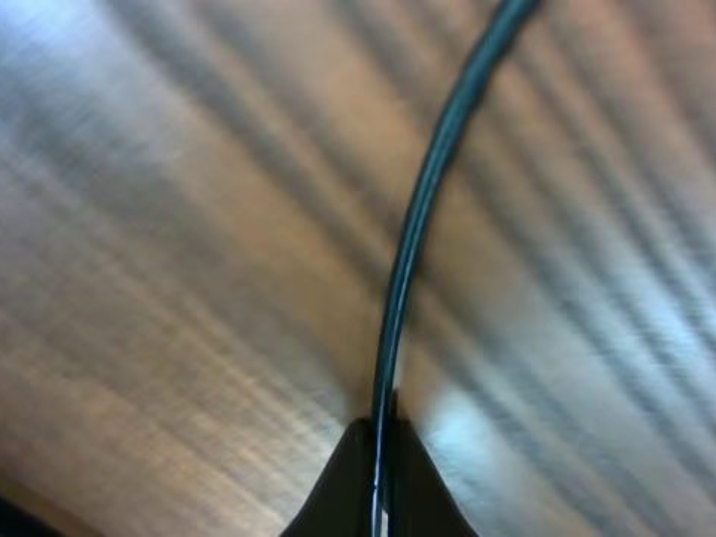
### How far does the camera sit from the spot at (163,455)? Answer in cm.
10.5 cm.

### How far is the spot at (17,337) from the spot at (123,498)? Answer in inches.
1.8 in.

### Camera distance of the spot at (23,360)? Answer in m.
0.098 m.

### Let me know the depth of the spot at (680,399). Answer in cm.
8.2 cm.

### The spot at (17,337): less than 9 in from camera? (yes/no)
Yes.

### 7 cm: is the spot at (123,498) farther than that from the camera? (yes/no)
Yes.

